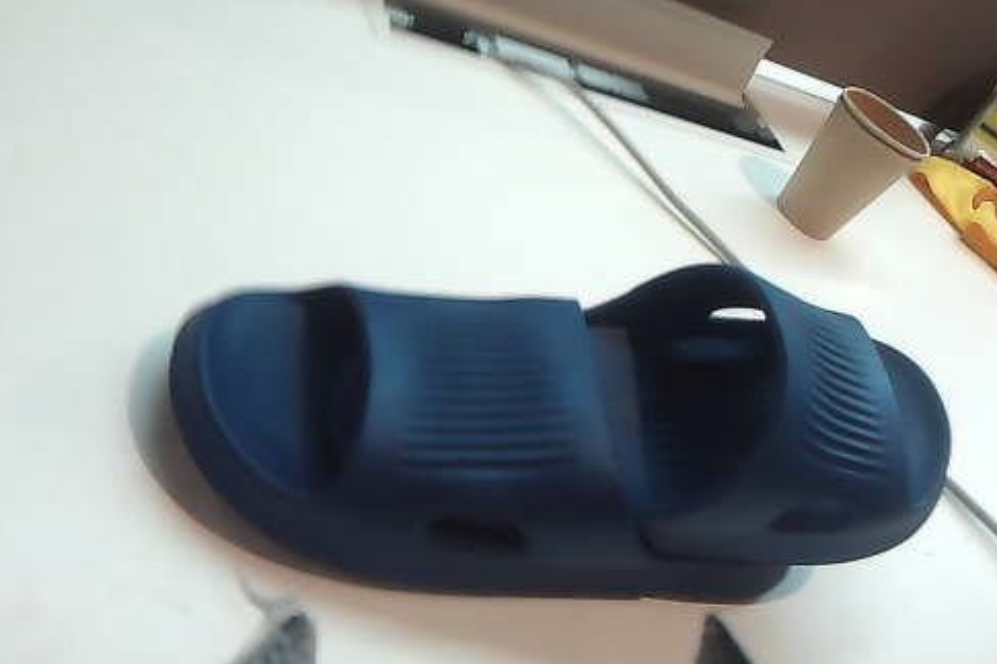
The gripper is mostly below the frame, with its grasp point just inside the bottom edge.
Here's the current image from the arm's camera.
### The slipper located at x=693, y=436 sideways from the fingers: how far, in cm?
right by 5.1 cm

### Advance the TCP 40 cm along its approach direction: would it remain short of the slipper? (Y/N)
N

